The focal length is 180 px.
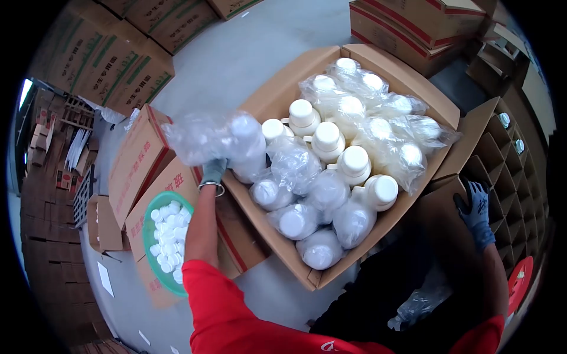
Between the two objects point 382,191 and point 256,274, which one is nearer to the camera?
point 382,191

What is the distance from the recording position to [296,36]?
3.235 feet

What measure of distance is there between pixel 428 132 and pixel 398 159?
14.2cm

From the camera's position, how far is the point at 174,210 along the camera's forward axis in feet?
1.77

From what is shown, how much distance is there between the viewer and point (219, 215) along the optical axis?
0.61 m

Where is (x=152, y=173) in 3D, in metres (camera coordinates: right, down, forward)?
(-0.642, -0.011, 0.711)

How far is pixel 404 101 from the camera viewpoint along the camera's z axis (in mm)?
455

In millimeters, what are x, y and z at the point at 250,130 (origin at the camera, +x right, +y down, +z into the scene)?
(-89, -118, 457)

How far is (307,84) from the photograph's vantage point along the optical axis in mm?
579

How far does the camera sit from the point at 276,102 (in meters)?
0.62

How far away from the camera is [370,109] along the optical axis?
51.3 centimetres

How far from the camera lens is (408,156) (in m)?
0.42

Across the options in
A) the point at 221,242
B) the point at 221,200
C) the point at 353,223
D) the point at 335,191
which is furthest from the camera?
the point at 221,200

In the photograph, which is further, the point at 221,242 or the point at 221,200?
the point at 221,200

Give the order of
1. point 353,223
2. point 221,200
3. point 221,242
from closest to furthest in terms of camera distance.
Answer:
point 353,223 < point 221,242 < point 221,200

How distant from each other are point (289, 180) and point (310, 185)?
7.5cm

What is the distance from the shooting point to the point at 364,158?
0.49 m

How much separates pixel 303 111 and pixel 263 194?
0.30 metres

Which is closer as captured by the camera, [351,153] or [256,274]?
[351,153]

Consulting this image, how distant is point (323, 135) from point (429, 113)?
384mm

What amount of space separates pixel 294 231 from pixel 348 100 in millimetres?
439

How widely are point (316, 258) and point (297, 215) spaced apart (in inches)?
5.29

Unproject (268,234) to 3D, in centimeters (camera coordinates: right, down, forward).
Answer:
(-4.9, 17.9, 53.6)
